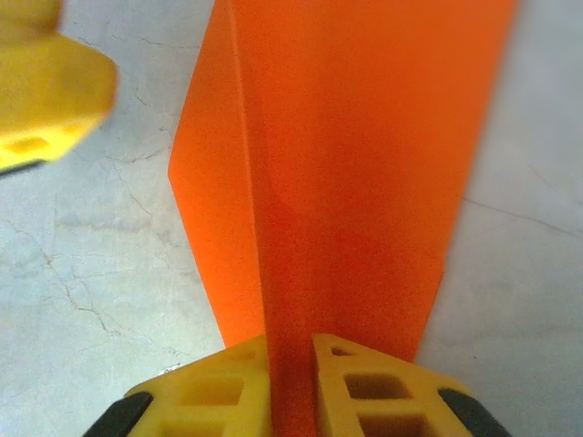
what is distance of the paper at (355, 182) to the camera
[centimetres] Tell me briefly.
It's about 9.3 cm away.
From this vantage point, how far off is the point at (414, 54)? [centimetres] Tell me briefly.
The point at (414, 54) sits about 8.8 cm away.
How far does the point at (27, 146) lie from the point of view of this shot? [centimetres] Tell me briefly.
10.3 cm, roughly.
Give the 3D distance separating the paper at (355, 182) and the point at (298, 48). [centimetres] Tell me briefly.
About 4.4 cm apart.
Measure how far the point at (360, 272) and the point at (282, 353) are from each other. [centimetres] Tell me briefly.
I get 2.8 cm.
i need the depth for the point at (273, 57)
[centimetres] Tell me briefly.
It's roughly 10.7 cm from the lens.
